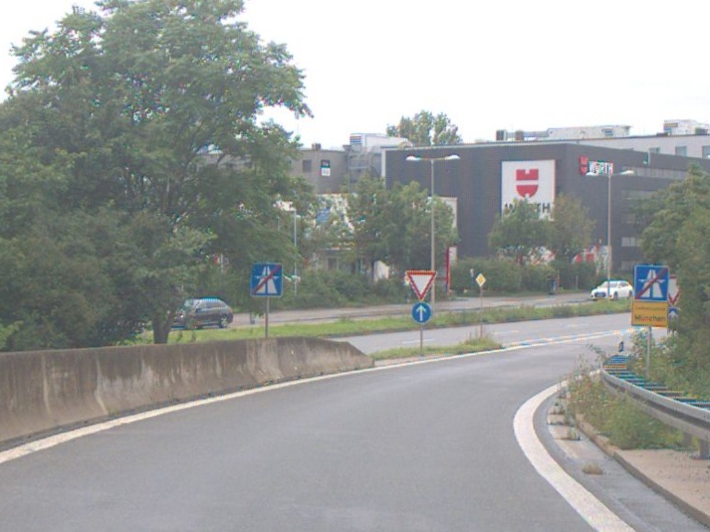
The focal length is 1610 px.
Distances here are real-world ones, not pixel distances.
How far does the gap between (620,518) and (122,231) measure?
73.1 ft

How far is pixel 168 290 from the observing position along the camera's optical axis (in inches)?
1335

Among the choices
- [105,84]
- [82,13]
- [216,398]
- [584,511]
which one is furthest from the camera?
[105,84]

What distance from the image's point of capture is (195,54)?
39.9m

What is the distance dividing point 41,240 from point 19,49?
33.9 ft

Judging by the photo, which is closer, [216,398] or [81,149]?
[216,398]

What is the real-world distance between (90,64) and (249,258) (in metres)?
6.35

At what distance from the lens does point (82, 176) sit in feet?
118

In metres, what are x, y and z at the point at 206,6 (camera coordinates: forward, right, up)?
(39.62, -3.66, 6.07)

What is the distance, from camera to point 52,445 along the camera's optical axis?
17.8m

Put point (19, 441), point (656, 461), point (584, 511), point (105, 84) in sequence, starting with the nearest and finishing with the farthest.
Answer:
point (584, 511)
point (656, 461)
point (19, 441)
point (105, 84)

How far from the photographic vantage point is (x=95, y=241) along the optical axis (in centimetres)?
3303

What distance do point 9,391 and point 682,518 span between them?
8.87 m

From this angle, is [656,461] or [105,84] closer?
[656,461]

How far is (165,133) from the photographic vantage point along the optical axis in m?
37.2

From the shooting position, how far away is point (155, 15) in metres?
40.9

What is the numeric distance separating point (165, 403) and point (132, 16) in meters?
16.1

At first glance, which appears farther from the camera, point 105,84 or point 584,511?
point 105,84

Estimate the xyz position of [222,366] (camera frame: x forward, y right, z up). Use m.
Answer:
(32.84, -2.72, -1.96)

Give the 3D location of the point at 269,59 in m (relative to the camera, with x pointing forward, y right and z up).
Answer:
(40.68, -2.16, 4.97)

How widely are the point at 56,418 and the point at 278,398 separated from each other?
9016mm

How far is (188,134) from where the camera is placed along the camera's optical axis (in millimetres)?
44562

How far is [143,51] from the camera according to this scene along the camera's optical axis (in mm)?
38840
